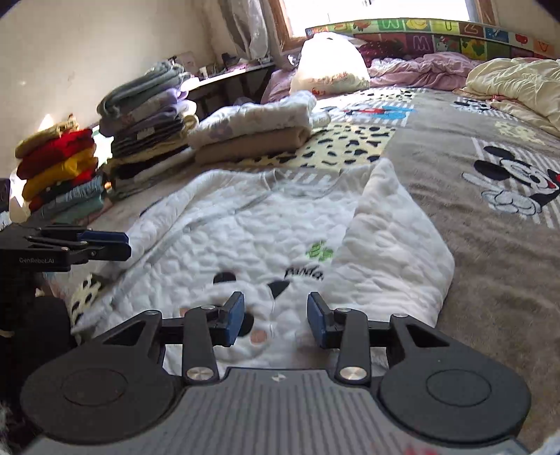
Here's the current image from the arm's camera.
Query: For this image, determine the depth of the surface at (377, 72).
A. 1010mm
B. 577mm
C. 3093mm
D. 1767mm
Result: A
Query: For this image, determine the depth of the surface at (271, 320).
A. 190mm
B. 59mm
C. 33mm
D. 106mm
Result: A
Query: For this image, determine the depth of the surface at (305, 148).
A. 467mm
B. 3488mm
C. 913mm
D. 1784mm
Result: A
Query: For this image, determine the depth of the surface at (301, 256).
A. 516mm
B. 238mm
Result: B
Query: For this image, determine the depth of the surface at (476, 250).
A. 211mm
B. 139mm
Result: A
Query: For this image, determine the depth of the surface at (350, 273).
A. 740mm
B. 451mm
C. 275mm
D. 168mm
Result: D
